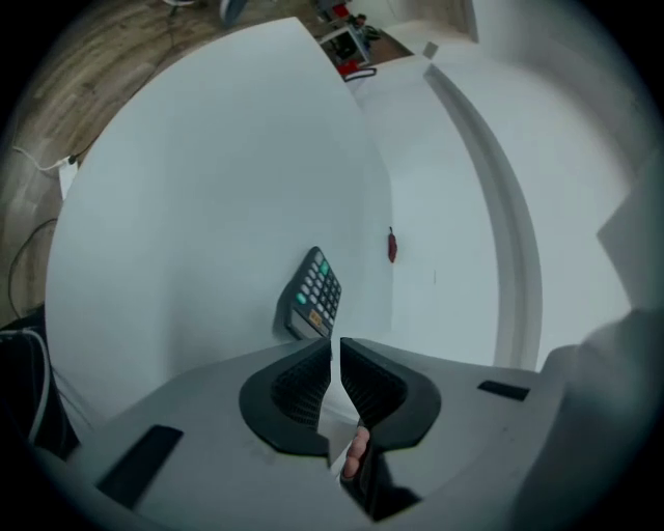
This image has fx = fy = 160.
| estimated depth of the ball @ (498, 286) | ball not found |
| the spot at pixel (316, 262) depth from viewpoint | 8.7 inches |
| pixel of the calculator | (311, 295) |
